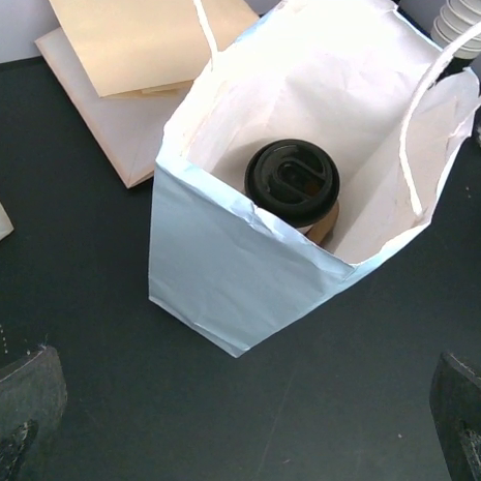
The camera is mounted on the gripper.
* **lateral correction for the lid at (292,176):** Right
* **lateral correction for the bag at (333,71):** Right
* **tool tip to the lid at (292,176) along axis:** 290 mm
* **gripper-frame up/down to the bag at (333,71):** Up by 49 mm
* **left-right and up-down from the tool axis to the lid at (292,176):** Right by 37 mm, down by 41 mm
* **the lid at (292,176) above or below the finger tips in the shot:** Above
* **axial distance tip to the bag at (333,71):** 304 mm
